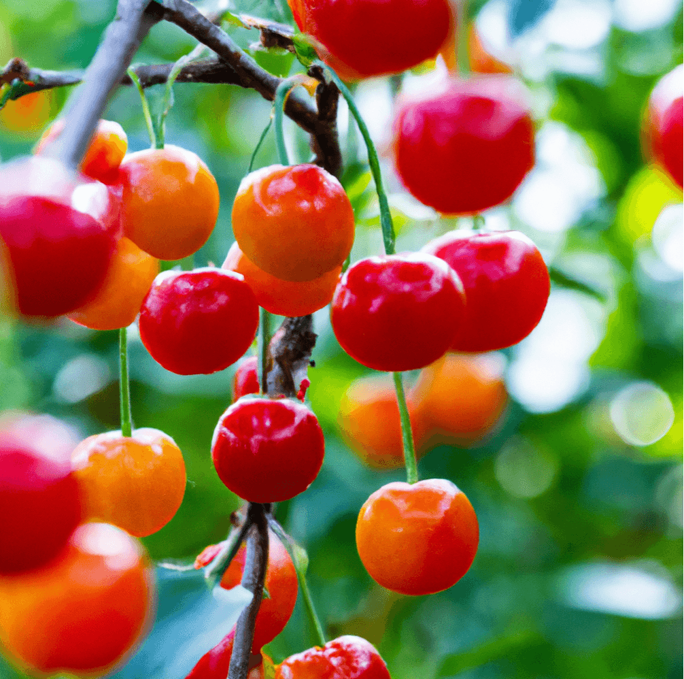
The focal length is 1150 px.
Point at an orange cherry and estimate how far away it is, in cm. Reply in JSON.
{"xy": [418, 536], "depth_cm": 20.1}
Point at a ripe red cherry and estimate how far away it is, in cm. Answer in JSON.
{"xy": [465, 143], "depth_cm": 16.4}
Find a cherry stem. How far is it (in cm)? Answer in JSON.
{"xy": [370, 160], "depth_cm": 18.6}
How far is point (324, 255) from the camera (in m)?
0.183
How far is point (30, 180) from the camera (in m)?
0.138
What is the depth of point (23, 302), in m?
0.140
